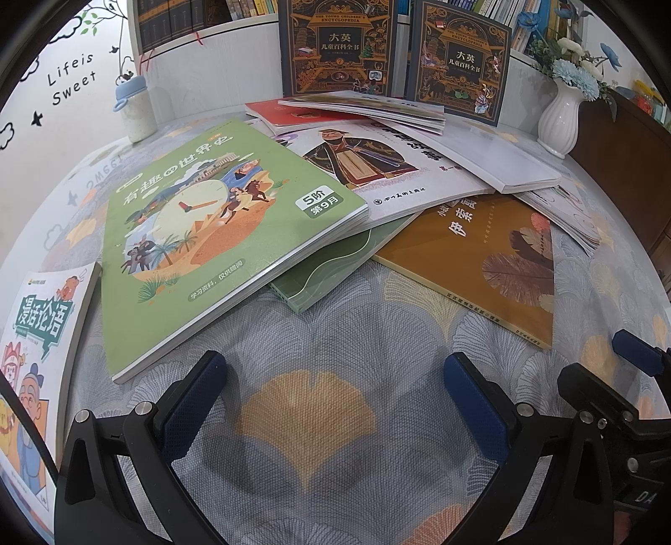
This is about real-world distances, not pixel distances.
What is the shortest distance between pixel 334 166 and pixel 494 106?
0.439 meters

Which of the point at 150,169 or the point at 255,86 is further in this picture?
the point at 255,86

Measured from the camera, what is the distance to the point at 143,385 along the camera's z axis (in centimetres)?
9.5

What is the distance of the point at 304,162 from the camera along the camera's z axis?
0.155m

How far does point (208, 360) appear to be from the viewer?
0.092m

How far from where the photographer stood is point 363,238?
137mm

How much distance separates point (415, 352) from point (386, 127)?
8.59 inches

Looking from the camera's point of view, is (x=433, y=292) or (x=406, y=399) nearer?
(x=406, y=399)

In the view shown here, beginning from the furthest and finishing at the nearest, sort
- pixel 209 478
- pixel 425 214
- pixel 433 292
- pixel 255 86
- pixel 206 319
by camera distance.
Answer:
pixel 255 86 > pixel 425 214 > pixel 433 292 > pixel 206 319 > pixel 209 478

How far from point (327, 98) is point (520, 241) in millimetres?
246

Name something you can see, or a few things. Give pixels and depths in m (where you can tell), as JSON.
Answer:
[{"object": "green book", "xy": [226, 234], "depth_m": 0.131}, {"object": "orange book", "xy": [482, 260], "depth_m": 0.138}, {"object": "small bottle", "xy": [136, 109]}, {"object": "comic book", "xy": [37, 335]}, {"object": "table", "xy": [315, 419], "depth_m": 0.093}, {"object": "white vase", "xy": [560, 122]}]

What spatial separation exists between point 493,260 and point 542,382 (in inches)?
3.16

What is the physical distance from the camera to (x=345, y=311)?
0.401 feet

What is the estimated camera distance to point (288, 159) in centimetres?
16.0

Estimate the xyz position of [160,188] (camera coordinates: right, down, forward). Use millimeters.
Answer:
(-147, -78, 175)

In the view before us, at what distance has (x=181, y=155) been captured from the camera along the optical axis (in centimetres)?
20.5

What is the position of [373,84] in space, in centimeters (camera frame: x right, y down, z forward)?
(7.4, -35.3, 36.3)

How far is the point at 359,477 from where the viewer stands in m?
0.078
